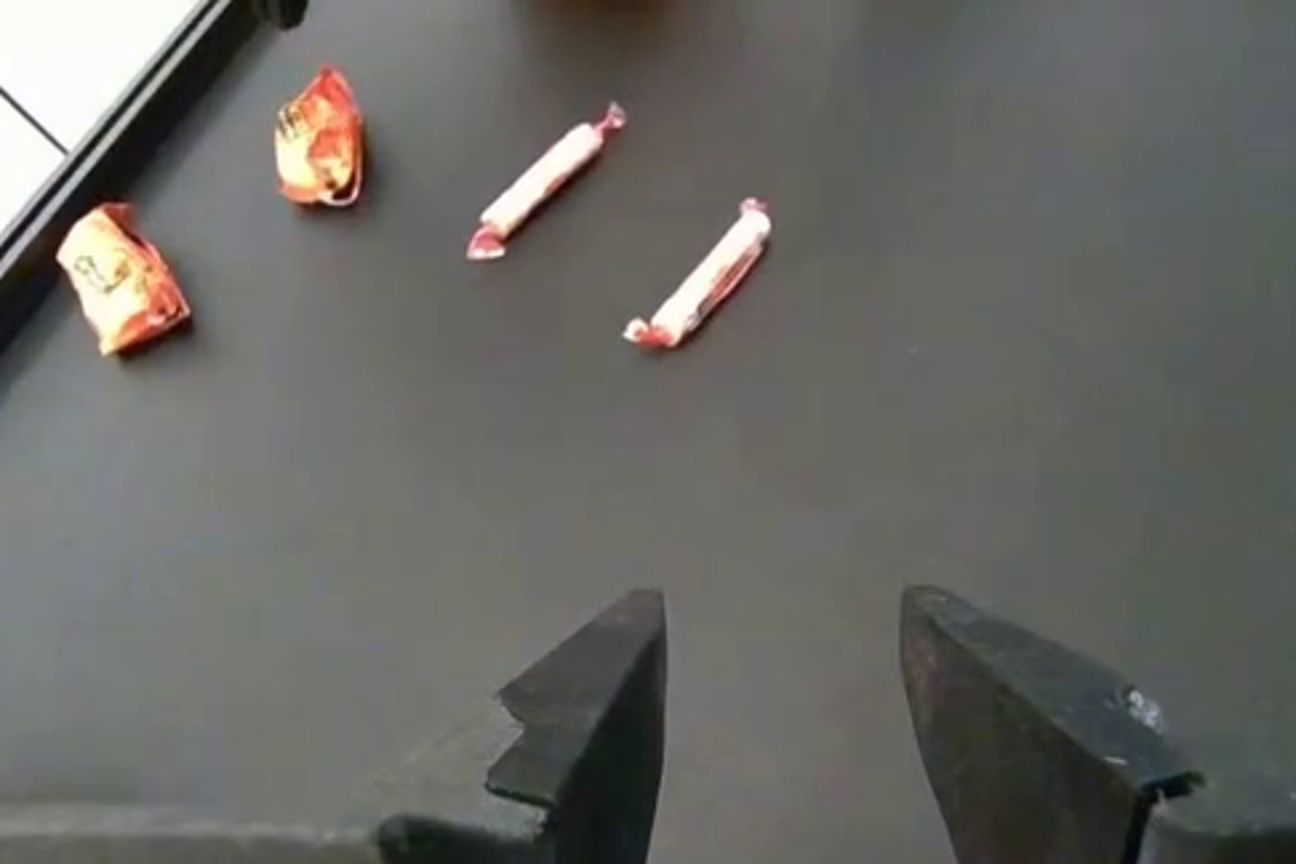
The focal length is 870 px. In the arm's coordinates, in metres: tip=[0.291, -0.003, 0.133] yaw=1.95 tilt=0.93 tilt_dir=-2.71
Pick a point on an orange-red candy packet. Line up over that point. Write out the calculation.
Orange-red candy packet: pixel (116, 265)
Going straight down, the gripper lands at: (783, 853)
Offset right in the picture ≈ -0.258 m
Offset up in the picture ≈ 0.223 m
Picture right, in the arm's axes = (cos(yaw), sin(yaw)) = (cos(1.95), sin(1.95)) = (-0.370, 0.929)
Picture up, in the arm's axes = (-sin(yaw), cos(yaw)) = (-0.929, -0.370)
Move = offset right × picture right + offset up × picture up = -0.258 × (-0.370, 0.929) + 0.223 × (-0.929, -0.370) = (-0.112, -0.322) m
Target = tip + move = (0.291, -0.003) + (-0.112, -0.322) = (0.179, -0.325) m
Length of the move = √((-0.112)² + (-0.322)²) = 0.341 m
Lined up before the move (within 0.02 m)? 0.341 ≥ 0.02, so no
